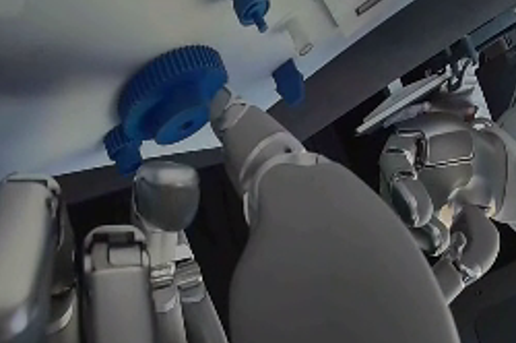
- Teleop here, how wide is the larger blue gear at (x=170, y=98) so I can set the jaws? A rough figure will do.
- 6 cm.
